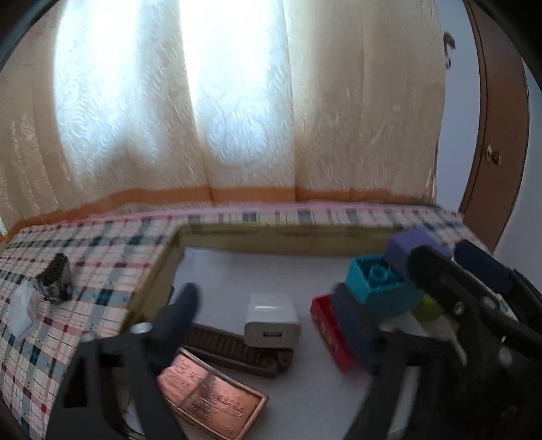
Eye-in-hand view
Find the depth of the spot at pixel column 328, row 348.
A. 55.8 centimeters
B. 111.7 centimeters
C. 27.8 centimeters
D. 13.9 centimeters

D

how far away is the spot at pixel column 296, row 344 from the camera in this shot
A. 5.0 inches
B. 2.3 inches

A

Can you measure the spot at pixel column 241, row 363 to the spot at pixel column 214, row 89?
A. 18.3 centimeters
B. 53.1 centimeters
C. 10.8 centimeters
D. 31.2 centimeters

D

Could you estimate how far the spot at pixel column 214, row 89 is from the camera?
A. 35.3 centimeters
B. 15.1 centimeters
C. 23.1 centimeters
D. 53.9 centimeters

C

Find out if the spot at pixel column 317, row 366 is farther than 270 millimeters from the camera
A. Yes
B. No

B

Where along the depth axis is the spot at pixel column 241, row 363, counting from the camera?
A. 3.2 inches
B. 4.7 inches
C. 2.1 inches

B

